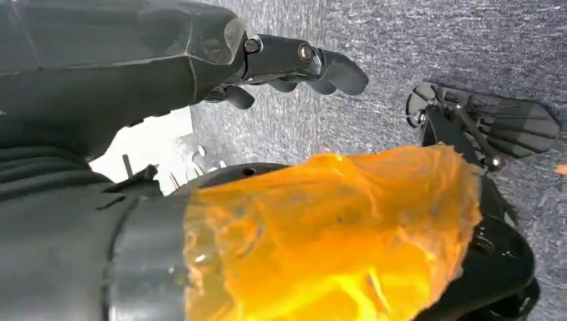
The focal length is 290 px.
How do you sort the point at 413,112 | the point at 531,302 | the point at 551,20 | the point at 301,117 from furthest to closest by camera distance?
the point at 301,117, the point at 413,112, the point at 551,20, the point at 531,302

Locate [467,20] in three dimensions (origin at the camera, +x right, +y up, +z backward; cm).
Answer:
(32.8, 26.1, -52.1)

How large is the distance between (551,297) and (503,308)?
1.948 ft

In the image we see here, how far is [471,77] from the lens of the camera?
54.1 cm

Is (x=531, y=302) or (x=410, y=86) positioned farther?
(x=410, y=86)

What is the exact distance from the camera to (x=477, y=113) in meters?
0.521

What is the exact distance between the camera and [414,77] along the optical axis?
2.029ft

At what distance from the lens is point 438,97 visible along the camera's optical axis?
1.863 ft

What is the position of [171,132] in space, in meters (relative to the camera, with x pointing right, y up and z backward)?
(-0.631, 0.162, -1.541)

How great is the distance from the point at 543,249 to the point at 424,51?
46.3 centimetres

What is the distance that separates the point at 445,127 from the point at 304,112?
1.668ft

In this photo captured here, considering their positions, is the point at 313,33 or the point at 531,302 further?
the point at 313,33

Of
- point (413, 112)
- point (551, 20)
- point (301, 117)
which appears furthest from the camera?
point (301, 117)

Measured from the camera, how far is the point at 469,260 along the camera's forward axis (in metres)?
0.184

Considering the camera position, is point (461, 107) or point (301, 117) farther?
point (301, 117)

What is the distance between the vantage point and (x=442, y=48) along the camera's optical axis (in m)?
0.562

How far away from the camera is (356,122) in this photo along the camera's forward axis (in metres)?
0.777

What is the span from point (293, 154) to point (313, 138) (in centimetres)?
11.9

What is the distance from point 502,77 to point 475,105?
0.206 ft

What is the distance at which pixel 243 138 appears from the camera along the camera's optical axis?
121.4cm

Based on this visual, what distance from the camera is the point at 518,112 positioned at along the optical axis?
1.607 ft

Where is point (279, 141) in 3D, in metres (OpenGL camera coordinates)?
(-0.032, 0.075, -1.046)

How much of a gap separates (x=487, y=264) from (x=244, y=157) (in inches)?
43.96
